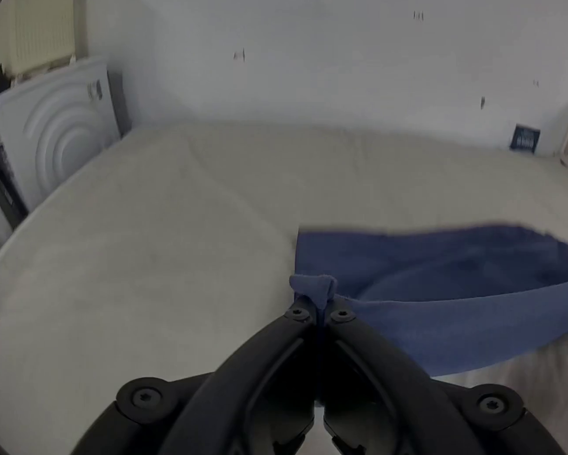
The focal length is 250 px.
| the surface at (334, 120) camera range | 34.3 inches |
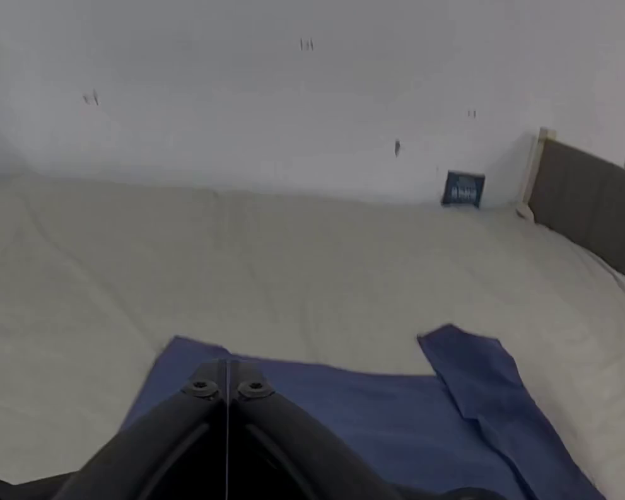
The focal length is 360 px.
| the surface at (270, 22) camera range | 34.4 inches |
